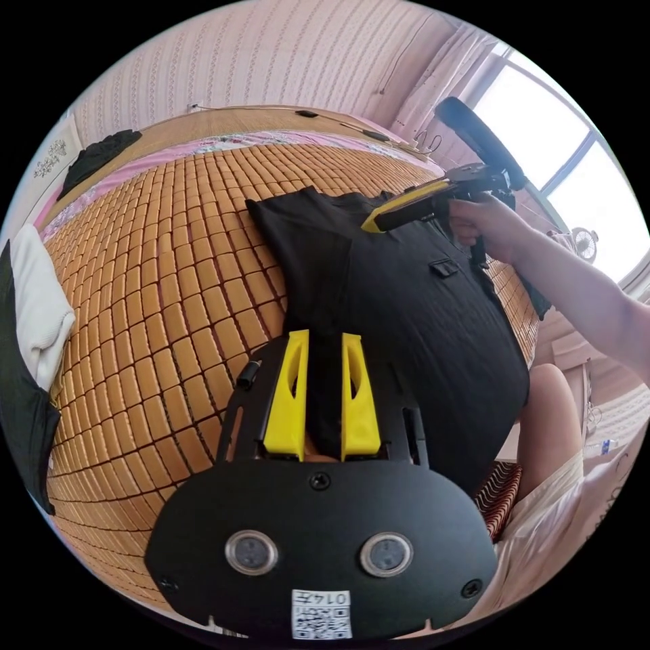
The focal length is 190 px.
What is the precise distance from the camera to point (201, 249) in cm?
20.7

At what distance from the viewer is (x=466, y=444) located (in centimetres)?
21.2

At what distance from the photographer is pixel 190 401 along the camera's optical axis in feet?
0.487

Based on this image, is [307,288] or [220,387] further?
[307,288]

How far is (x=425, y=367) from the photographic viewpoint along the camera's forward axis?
23.4 cm

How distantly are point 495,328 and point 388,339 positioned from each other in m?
0.319

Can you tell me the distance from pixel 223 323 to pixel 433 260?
38.6cm

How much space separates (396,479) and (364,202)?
425 millimetres

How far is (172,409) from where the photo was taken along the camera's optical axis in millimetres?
140

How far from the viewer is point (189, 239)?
208 millimetres

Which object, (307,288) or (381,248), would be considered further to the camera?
(381,248)

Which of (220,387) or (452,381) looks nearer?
(220,387)

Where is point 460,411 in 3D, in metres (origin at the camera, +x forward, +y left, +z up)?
(0.228, -0.201, -0.121)

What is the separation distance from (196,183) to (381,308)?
429 mm

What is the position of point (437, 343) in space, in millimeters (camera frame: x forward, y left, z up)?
(257, -167, -19)

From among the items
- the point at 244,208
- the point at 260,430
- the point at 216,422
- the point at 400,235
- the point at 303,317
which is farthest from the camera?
the point at 400,235

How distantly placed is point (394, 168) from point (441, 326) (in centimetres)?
68.0

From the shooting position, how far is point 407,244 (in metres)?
0.328

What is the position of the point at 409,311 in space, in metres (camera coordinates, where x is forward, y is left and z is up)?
(0.261, -0.122, 0.028)

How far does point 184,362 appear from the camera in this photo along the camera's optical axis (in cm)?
16.0

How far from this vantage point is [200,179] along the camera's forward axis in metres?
0.263

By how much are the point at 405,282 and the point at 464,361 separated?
0.163m

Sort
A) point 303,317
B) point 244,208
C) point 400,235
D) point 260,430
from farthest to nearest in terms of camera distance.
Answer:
1. point 400,235
2. point 244,208
3. point 303,317
4. point 260,430
